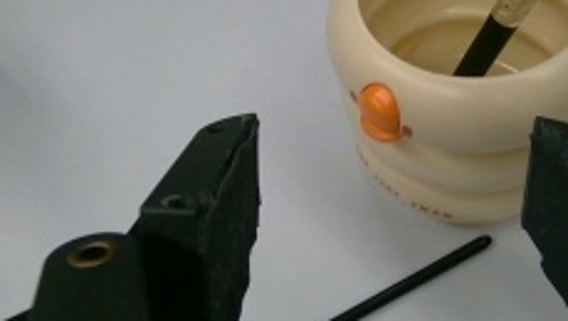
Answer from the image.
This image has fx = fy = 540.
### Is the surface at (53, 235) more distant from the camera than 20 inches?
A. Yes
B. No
B. No

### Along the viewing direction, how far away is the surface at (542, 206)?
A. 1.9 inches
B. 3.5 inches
B. 3.5 inches

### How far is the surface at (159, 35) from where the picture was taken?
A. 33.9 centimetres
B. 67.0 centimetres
A. 33.9 centimetres

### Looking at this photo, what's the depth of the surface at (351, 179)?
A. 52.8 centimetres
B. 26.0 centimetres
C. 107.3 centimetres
B. 26.0 centimetres

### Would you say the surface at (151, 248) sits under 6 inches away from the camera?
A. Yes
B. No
A. Yes

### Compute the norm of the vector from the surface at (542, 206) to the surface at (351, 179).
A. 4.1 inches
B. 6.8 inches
B. 6.8 inches

